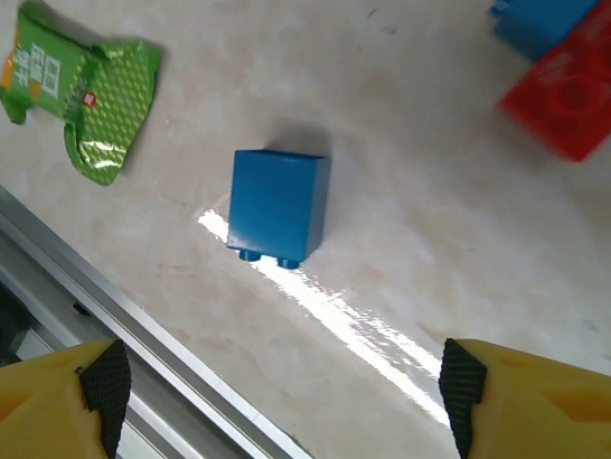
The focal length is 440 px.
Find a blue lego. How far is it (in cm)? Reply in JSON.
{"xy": [279, 206], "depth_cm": 16.3}
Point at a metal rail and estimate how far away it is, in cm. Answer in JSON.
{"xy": [25, 258], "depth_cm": 25.3}
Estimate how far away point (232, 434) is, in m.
0.225
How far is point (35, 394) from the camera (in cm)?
6.7
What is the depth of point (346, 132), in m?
0.184
